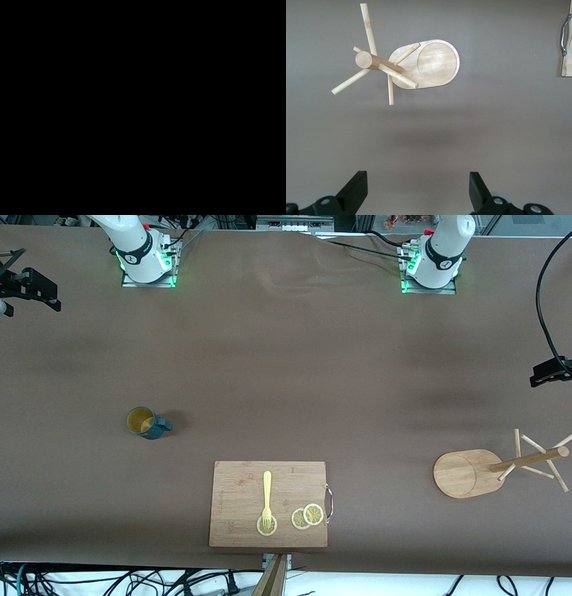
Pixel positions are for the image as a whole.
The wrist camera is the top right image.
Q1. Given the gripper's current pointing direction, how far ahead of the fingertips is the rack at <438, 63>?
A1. About 37.1 cm along the axis.

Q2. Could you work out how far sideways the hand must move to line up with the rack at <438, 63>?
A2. Roughly 3.3 cm right.

